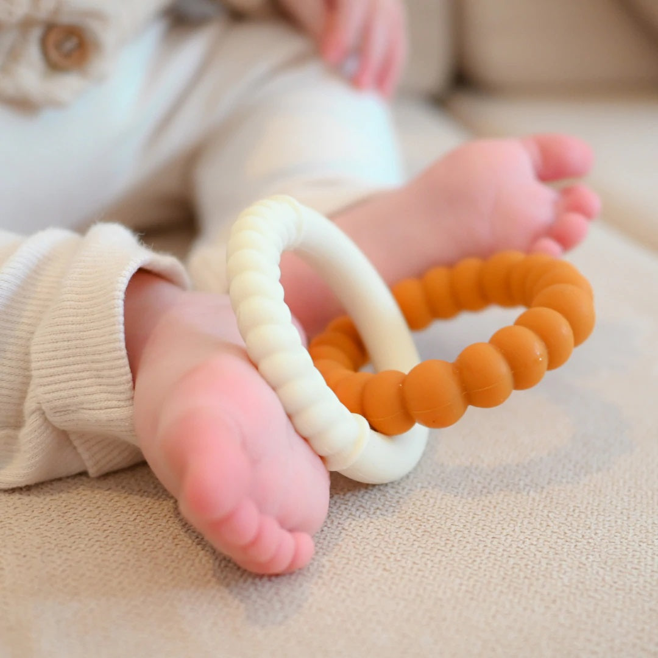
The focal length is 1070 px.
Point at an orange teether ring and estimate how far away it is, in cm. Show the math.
Pixel: (476, 360)
Endpoints: (336, 393), (591, 287)
Apparent span = sqrt((591 - 336)**2 + (393 - 287)**2) = 276 px
Real span ~ 6.8 cm
Depth = focal length * real span / apparent span = 1070 * 6.8 / 276 = 26.4 cm
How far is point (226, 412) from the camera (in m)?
0.230
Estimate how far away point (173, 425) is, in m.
0.229
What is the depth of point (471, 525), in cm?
26.0
